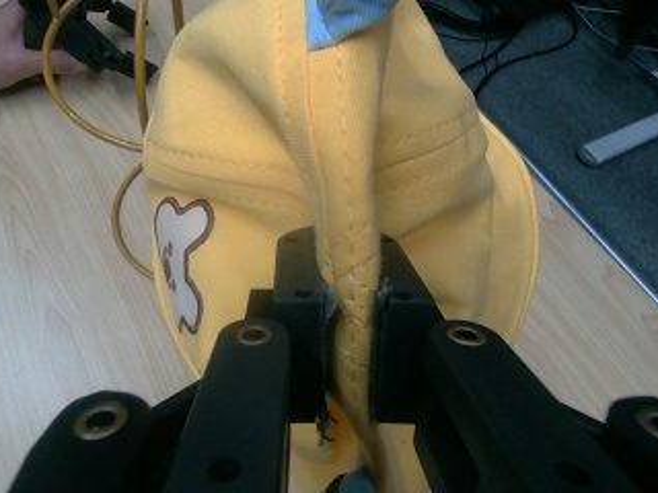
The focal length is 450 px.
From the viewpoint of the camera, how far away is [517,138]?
1393mm

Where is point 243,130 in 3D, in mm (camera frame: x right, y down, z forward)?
(-23, -31, 116)

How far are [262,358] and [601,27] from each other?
82.72 inches

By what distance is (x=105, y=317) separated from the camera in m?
0.349

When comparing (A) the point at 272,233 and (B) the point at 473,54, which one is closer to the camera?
(A) the point at 272,233

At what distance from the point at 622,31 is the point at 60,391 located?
1.738 m

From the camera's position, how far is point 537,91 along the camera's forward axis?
1505mm

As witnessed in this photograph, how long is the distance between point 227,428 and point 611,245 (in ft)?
4.655

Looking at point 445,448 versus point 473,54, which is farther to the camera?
point 473,54

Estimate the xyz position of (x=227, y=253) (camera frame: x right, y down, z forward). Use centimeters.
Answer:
(-3.0, 0.2, 13.1)

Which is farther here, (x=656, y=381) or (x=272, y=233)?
(x=656, y=381)

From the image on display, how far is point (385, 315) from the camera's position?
0.079 metres

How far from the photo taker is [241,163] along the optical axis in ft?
0.390

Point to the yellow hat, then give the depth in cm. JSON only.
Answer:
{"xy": [369, 155], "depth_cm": 8.3}

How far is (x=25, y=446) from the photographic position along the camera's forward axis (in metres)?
0.297

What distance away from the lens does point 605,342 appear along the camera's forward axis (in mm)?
414

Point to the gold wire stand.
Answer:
(122, 114)

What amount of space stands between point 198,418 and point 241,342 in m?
0.017

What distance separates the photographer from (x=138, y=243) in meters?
0.383
